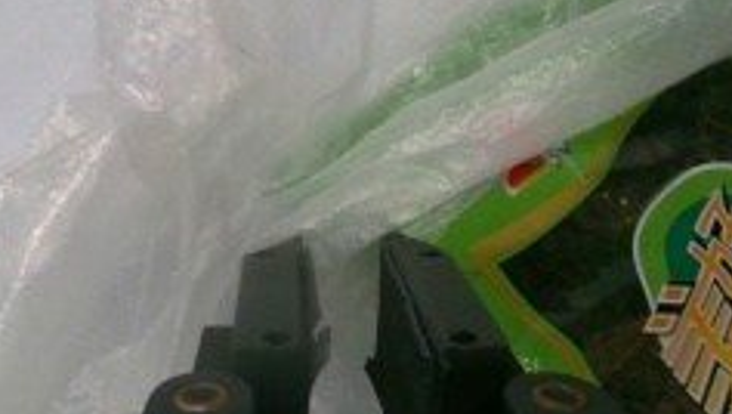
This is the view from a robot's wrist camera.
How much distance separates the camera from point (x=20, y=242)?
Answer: about 9.5 cm
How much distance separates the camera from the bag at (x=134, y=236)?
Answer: about 10.0 cm
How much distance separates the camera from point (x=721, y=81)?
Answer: about 12.9 cm
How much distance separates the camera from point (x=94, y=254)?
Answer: about 9.7 cm
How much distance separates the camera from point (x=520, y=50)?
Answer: about 11.4 cm
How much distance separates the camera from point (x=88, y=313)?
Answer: about 9.5 cm
